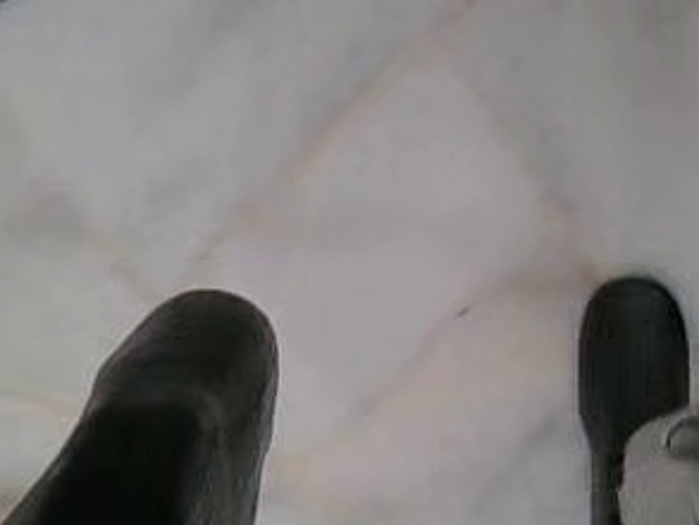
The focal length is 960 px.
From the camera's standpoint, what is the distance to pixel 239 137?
62.5 cm

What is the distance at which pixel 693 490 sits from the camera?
0.345m

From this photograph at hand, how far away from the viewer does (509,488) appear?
614 mm

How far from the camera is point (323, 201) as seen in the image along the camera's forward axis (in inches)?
24.47

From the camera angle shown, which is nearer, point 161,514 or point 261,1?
point 161,514

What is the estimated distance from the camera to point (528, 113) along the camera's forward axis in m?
0.603

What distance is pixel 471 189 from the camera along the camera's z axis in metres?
0.610

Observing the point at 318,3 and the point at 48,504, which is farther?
the point at 318,3

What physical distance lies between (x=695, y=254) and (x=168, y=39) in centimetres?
36.1

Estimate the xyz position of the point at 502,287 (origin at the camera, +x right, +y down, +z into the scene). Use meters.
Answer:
(0.098, 0.017, 0.611)

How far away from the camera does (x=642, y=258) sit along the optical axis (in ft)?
1.966

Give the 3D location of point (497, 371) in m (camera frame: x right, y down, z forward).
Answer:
(0.096, 0.071, 0.613)

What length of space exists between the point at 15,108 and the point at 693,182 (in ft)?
1.429

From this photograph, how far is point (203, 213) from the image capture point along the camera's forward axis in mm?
631

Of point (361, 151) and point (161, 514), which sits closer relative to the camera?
point (161, 514)

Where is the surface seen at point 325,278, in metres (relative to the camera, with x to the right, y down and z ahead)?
(-0.014, 0.011, 0.624)

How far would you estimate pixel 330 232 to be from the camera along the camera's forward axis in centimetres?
62.2

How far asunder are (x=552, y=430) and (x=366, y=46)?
0.891 feet

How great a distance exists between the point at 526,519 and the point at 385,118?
0.897 feet

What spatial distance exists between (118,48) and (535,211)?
11.22 inches

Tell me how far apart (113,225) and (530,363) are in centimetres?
28.4
